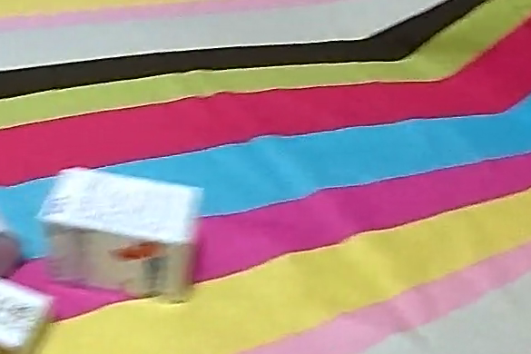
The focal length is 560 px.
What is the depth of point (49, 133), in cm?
33.8
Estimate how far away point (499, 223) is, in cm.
37.3
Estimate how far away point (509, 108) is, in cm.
52.9
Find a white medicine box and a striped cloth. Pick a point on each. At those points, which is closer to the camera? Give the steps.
White medicine box: at (126, 235), depth ≈ 23.2 cm
Striped cloth: at (388, 103), depth ≈ 47.0 cm
Compare the depths: 23.2 < 47.0
Answer: white medicine box
